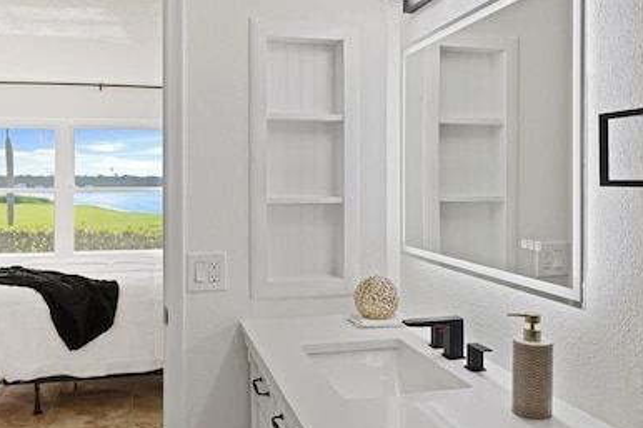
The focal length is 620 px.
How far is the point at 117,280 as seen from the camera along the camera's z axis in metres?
4.00

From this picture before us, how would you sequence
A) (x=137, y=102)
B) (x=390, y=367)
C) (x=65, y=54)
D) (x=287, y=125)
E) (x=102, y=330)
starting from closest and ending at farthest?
(x=390, y=367)
(x=287, y=125)
(x=102, y=330)
(x=65, y=54)
(x=137, y=102)

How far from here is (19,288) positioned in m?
3.66

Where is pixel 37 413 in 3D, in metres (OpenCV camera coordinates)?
(-1.74, 1.23, 3.73)

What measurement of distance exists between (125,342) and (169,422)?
1809 mm

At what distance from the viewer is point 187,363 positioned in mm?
2130

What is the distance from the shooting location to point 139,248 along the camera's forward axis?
6503mm

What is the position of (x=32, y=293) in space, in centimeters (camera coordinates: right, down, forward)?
(-174, 48, 365)

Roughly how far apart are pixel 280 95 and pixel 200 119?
1.04 feet

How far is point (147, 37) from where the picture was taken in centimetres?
429

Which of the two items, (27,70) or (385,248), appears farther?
(27,70)

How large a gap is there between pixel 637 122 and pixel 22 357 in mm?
3519

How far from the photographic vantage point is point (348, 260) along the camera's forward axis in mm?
2293

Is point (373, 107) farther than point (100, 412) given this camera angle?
No

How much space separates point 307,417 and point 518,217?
73 cm

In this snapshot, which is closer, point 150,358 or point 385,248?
point 385,248

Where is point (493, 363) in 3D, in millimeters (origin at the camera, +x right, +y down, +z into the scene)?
(448, 393, 1660)

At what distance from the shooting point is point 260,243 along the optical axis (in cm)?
219

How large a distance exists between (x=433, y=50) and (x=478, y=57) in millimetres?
270

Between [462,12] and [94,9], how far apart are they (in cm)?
251

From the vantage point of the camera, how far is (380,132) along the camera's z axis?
7.64ft

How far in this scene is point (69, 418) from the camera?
12.1 feet

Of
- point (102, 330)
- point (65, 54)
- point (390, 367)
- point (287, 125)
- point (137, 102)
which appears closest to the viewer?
point (390, 367)
